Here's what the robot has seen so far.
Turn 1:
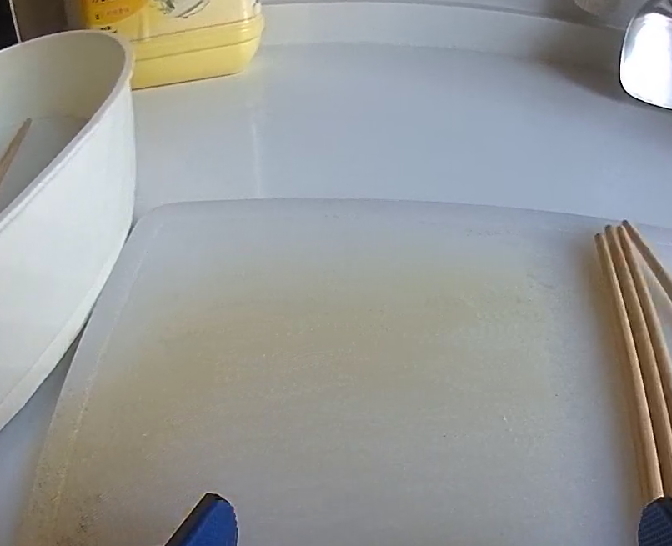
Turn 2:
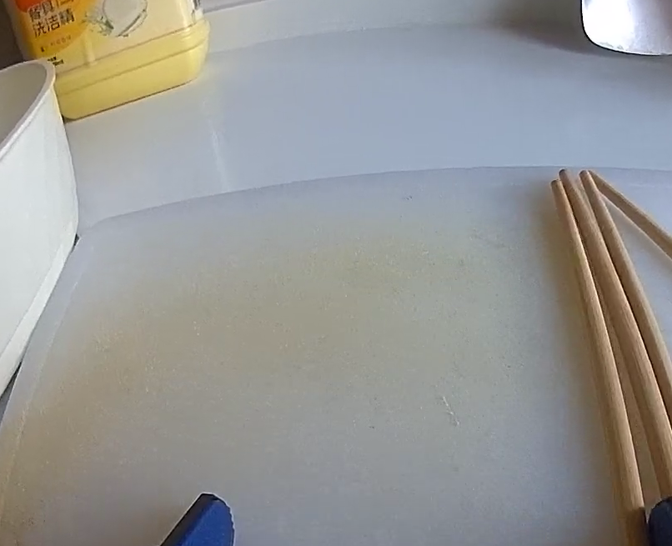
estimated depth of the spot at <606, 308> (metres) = 0.139
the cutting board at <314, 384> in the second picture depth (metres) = 0.139
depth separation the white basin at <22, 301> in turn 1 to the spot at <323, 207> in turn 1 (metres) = 0.081
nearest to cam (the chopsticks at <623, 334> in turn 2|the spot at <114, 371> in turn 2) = chopsticks at <623, 334> in turn 2
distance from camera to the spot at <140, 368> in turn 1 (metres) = 0.168
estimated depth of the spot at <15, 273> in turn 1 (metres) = 0.136
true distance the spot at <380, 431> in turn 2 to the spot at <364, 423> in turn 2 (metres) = 0.005
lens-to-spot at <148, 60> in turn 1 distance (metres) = 0.342
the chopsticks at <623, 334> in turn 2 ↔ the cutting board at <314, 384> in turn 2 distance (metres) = 0.090
